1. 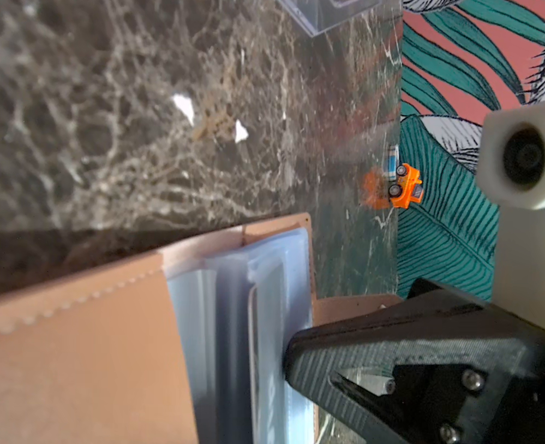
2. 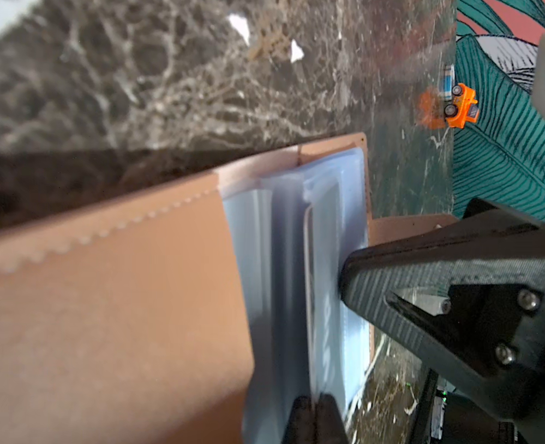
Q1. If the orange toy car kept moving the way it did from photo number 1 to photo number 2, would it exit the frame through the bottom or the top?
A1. the top

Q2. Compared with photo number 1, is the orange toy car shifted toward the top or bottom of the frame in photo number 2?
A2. top

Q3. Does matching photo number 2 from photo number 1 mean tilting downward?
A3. yes

